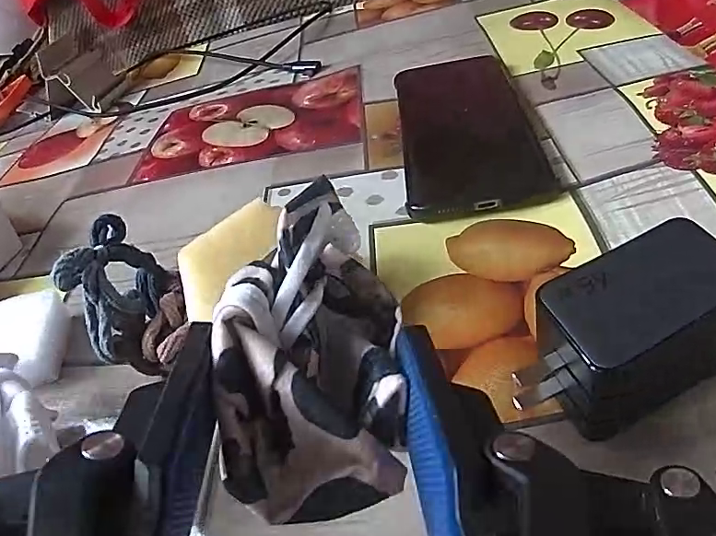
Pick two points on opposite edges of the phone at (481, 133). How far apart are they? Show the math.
Real size ≈ 7.2 cm
Opposite edges: (402, 147), (530, 126)
Size in the image = √((530 − 402)² + (147 − 126)²) = 130 px
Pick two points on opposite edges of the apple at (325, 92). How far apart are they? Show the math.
Real size ≈ 5.1 cm
Opposite edges: (291, 101), (357, 85)
Size in the image = √((357 − 291)² + (101 − 85)²) = 68 px
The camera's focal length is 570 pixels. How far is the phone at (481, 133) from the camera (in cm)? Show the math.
Distance from the camera = focal length × real size ÷ size in the image = 570 × 7.2 ÷ 130 = 31.6 cm
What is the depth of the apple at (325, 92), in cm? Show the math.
Distance from the camera = focal length × real size ÷ size in the image = 570 × 5.1 ÷ 68 = 42.8 cm
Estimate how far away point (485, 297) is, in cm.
21.0
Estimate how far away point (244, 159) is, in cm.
35.4
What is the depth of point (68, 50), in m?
0.551
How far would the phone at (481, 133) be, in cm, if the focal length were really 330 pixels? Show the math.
Distance from the camera = focal length × real size ÷ size in the image = 330 × 7.2 ÷ 130 = 18.3 cm
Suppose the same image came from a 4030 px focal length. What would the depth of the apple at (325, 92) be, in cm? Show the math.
Distance from the camera = focal length × real size ÷ size in the image = 4030 × 5.1 ÷ 68 = 302.2 cm
